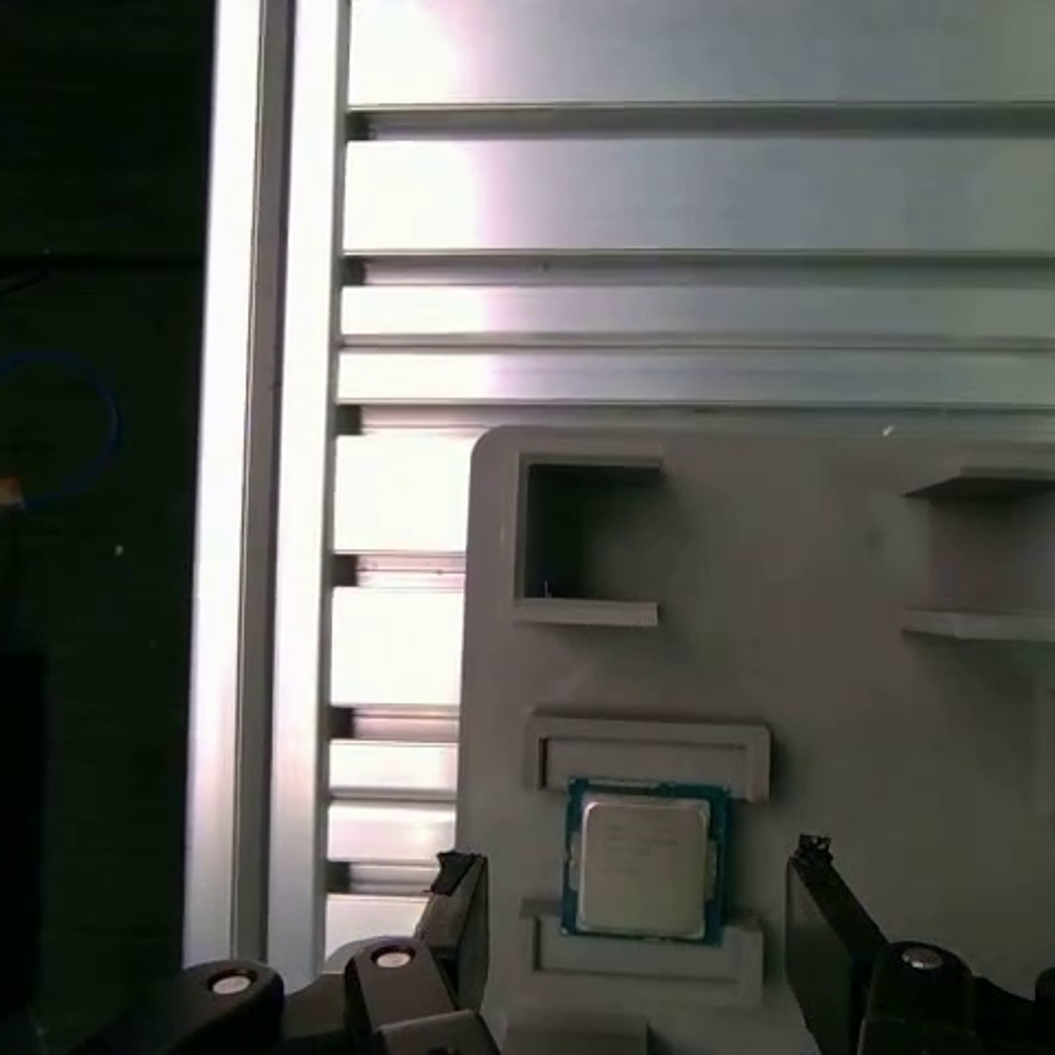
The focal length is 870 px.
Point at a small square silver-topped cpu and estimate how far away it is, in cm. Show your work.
Position in the image: (645, 845)
Endpoints: (637, 935), (649, 795)
Apparent span = √((649 - 637)² + (935 - 795)²) = 141 px
Physical span ≈ 3.3 cm
Depth = focal length × physical span / apparent span = 870 × 3.3 / 141 = 20.4 cm
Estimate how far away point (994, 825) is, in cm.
21.3
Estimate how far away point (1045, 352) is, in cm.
22.3
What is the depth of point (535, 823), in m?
0.217
